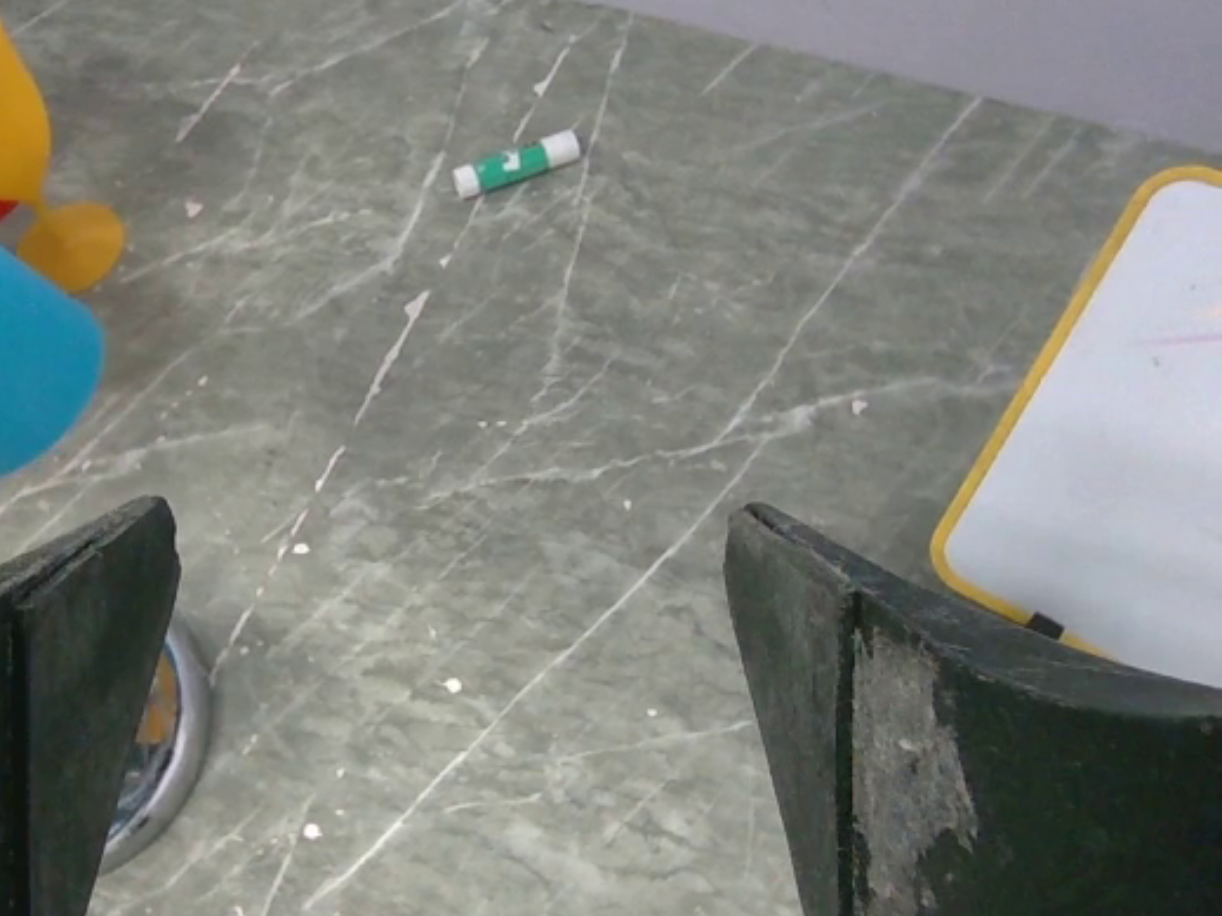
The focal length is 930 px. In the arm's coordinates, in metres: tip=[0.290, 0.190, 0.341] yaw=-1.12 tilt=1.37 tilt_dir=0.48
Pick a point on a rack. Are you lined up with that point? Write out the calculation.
Rack: at (194, 724)
Spot straight below the gripper: (555, 767)
Gap right in the image ≈ -0.175 m
Gap up in the image ≈ 0.018 m
Image right, in the arm's axes = (cos(yaw), sin(yaw)) = (cos(-1.12), sin(-1.12)) = (0.436, -0.900)
Image up, in the arm's axes = (-sin(yaw), cos(yaw)) = (0.900, 0.436)
Move = gap right · image right + gap up · image up = -0.175 · (0.436, -0.900) + 0.018 · (0.900, 0.436) = (-0.060, 0.165) m
Target = tip + move = (0.290, 0.190) + (-0.060, 0.165) = (0.230, 0.355) m
Length of the move = √((-0.060)² + 0.165²) = 0.176 m
Lined up (within 0.02 m)? 0.176 ≥ 0.02, so no
